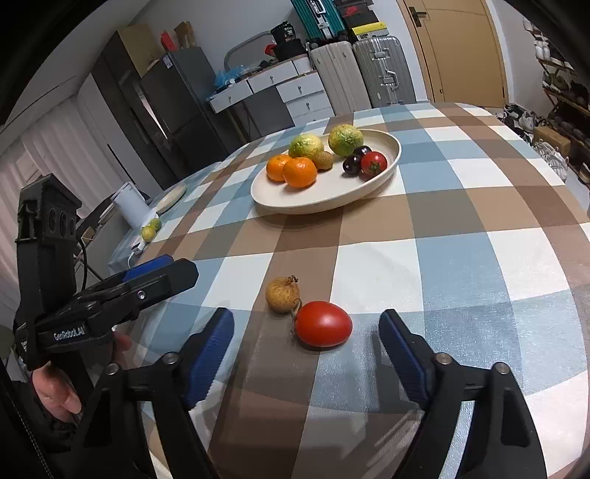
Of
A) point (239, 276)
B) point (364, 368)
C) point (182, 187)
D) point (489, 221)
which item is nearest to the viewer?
point (364, 368)

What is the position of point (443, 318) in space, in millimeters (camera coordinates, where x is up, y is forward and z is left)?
(-42, 125, -91)

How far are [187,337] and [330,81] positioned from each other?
2.060m

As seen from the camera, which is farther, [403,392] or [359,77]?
[359,77]

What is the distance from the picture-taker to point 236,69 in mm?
1810

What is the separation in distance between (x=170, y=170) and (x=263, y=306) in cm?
332.3

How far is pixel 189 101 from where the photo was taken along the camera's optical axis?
5.777 ft

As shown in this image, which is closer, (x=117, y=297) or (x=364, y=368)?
(x=117, y=297)

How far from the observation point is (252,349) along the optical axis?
16.4cm

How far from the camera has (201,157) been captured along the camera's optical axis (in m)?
2.354

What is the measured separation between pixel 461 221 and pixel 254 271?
0.673 feet

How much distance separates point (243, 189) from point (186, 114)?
2420 millimetres

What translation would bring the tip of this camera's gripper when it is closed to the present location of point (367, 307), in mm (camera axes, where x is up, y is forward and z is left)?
(0, 25, -43)

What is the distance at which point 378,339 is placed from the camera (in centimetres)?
13.5

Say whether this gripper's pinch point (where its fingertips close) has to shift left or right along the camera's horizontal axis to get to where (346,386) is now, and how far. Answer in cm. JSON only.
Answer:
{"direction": "right", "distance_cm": 2.4}

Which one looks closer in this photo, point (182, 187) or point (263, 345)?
point (263, 345)

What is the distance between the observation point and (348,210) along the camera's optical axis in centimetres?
23.4

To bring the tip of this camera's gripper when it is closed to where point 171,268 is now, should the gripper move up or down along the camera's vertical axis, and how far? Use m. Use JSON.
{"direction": "up", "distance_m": 0.029}

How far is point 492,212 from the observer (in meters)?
0.159

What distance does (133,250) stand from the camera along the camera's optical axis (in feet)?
2.223

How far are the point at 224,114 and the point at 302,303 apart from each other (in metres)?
2.709

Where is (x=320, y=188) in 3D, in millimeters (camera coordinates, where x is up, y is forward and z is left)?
(85, 280, -19)

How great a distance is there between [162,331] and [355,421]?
0.226 metres

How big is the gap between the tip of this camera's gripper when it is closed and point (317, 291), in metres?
0.052

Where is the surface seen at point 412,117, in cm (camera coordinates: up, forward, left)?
(29.1, 37.4, -22.5)

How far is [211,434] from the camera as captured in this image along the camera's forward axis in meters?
0.120

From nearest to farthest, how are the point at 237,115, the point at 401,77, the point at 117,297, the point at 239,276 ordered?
the point at 117,297 < the point at 239,276 < the point at 401,77 < the point at 237,115
